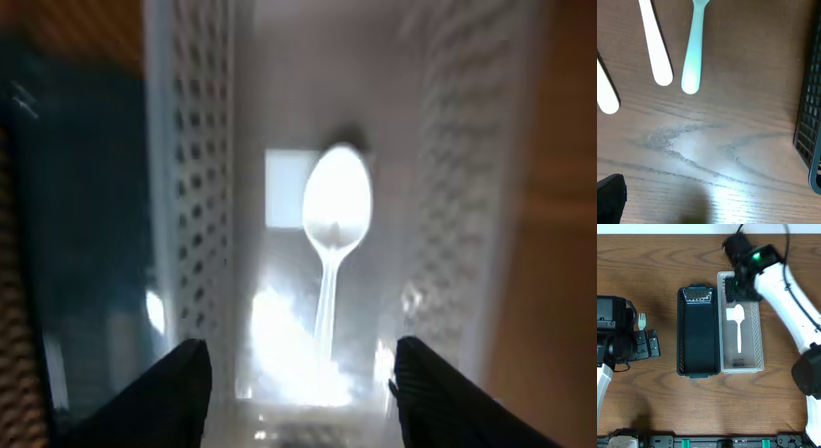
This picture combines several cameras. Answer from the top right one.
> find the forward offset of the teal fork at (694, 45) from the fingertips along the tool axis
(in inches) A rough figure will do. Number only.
7
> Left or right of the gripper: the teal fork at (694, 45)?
left
